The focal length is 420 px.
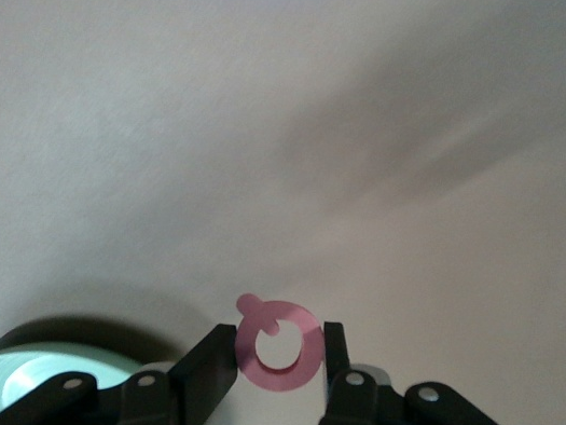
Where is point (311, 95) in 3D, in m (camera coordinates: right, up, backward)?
(0.014, 0.059, -0.209)

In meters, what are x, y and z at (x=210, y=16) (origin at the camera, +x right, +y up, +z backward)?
(-0.034, 0.093, -0.196)

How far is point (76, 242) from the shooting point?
264mm

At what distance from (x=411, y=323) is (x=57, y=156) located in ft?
0.78

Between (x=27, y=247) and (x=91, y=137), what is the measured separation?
93mm

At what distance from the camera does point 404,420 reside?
108 mm

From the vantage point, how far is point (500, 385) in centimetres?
29.3

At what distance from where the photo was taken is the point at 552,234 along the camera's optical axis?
234 millimetres

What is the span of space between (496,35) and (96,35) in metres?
0.19

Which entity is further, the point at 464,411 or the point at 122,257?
the point at 122,257

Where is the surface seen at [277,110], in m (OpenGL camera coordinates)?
(-0.003, 0.053, -0.214)

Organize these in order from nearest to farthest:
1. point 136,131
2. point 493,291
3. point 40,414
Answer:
point 40,414 → point 136,131 → point 493,291

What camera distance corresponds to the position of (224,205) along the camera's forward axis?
24.3 cm

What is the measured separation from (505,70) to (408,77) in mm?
47

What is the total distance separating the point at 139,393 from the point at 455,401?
8.2 centimetres

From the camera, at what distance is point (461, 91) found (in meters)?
0.20

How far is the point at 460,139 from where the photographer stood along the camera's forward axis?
21.3 cm

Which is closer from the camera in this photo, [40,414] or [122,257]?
[40,414]

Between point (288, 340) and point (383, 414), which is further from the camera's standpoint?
point (288, 340)

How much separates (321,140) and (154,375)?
0.14 meters

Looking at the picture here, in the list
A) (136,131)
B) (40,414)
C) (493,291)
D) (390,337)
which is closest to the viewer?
(40,414)

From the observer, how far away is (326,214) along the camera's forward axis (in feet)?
0.79

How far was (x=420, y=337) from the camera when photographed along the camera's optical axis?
0.910ft
